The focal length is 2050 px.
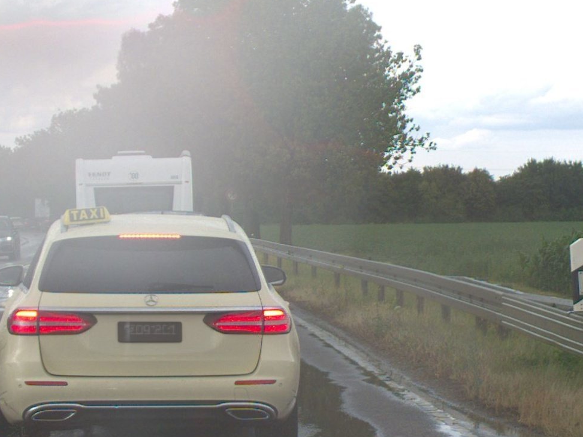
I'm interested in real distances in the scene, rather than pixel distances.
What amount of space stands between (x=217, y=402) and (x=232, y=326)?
0.43 meters

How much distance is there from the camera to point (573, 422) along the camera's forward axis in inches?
536

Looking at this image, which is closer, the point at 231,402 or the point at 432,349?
the point at 231,402

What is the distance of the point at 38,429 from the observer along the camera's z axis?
11.8 m

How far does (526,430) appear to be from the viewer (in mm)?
14944

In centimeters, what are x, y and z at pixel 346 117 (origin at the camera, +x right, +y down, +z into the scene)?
(206, -380, 7788)

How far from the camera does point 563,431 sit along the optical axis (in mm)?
13479

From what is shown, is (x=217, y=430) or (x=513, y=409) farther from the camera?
(x=513, y=409)

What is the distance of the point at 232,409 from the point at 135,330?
0.71 meters

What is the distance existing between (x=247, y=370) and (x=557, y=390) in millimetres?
4414

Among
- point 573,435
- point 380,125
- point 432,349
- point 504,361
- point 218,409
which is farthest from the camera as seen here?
point 380,125

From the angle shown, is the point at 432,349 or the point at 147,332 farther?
the point at 432,349

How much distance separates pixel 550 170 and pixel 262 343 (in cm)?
491

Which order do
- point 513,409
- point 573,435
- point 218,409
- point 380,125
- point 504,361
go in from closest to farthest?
point 218,409 → point 573,435 → point 513,409 → point 504,361 → point 380,125

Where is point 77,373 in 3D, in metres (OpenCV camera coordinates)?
(-1.20, 0.87, 11.47)

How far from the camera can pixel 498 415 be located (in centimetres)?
1500

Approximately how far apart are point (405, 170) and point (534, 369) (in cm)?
6172

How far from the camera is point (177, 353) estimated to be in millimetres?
11527

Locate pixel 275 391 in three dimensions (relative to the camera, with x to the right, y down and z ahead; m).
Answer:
(-0.09, 0.97, 11.57)

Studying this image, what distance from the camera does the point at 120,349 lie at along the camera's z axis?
452 inches

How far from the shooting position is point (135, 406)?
11410 millimetres

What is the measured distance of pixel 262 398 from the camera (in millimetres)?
11492

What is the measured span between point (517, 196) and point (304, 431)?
13.6ft
